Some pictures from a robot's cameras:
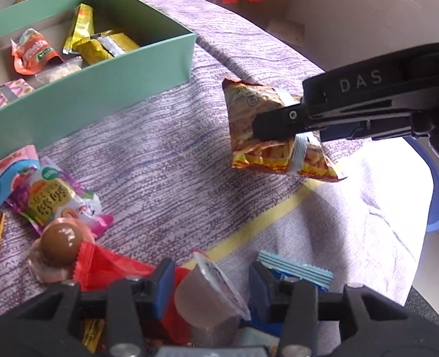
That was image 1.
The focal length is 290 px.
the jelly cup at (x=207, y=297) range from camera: 0.125 meters.
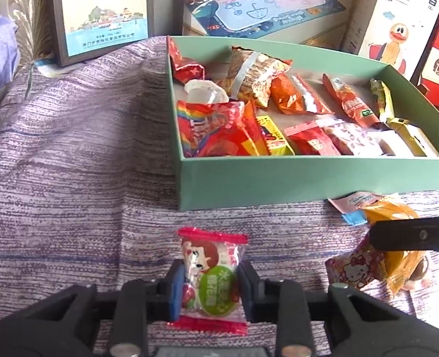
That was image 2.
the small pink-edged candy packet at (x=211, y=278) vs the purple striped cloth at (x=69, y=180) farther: The purple striped cloth.
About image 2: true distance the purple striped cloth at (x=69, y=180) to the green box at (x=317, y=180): 0.214 meters.
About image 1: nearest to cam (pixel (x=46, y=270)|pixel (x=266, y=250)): Pixel (x=46, y=270).
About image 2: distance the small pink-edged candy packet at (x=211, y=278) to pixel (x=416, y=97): 0.431 meters.
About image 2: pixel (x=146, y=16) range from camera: 0.422 meters.
